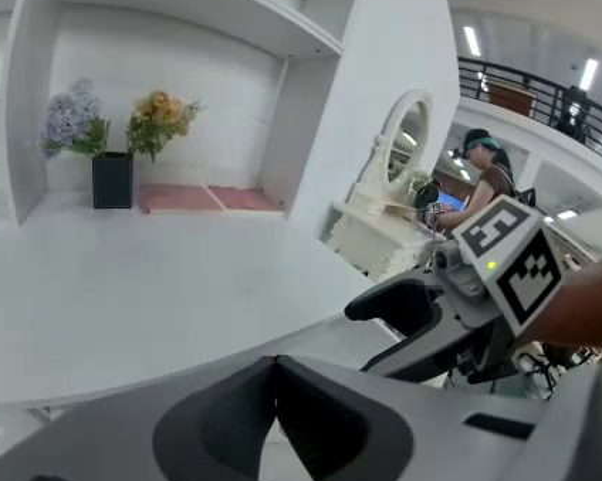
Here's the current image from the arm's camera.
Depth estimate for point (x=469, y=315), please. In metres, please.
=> Estimated at 0.137 m.
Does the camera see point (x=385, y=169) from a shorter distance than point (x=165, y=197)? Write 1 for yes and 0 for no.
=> 0
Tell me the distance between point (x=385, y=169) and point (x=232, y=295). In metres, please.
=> Somewhere around 1.298 m.
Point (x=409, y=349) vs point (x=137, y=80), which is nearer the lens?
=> Point (x=409, y=349), I think.
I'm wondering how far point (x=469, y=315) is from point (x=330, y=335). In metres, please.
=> 0.382 m
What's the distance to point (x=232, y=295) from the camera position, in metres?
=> Around 0.301 m.
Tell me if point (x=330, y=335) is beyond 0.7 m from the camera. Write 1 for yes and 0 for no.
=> 0
